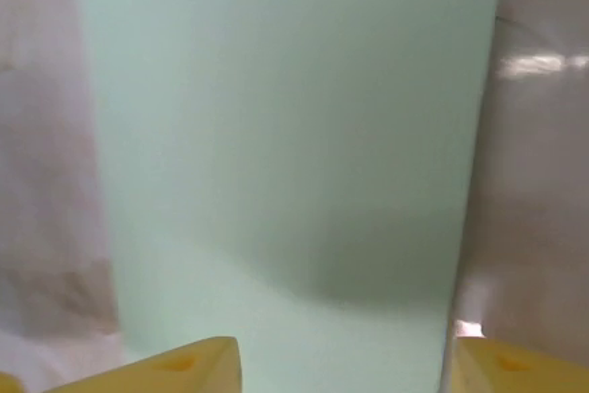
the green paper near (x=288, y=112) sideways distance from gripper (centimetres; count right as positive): -1.2
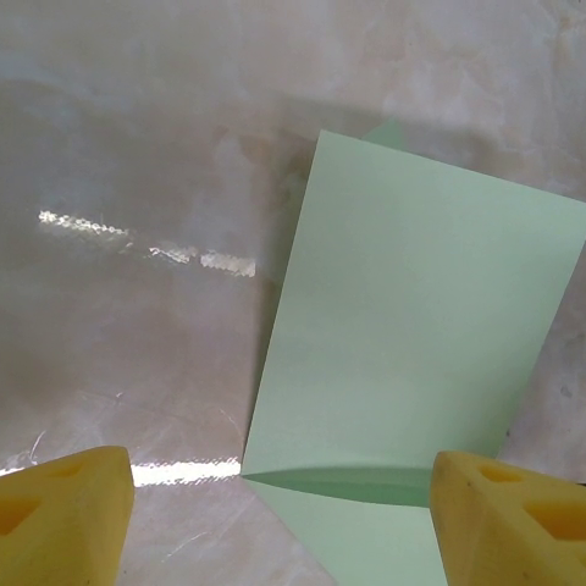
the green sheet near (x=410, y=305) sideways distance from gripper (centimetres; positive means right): +4.0
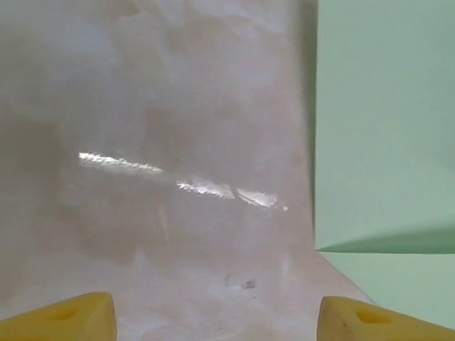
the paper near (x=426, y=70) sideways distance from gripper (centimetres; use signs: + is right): +9.0
